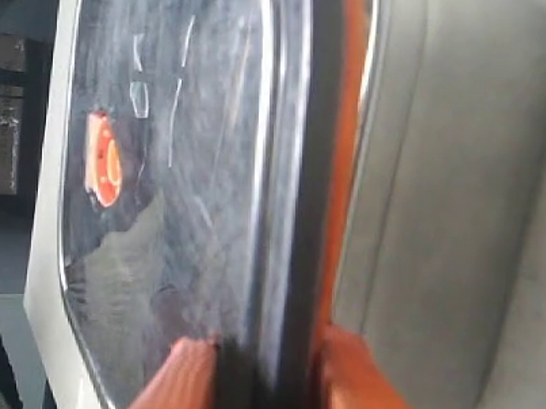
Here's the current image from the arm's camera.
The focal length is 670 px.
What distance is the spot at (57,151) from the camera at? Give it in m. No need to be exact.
Maybe 0.77 meters.
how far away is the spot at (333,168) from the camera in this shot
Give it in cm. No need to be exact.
It's about 9 centimeters away.
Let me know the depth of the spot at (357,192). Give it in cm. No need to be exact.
It's roughly 13 centimeters from the lens.
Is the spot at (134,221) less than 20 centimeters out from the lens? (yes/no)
Yes
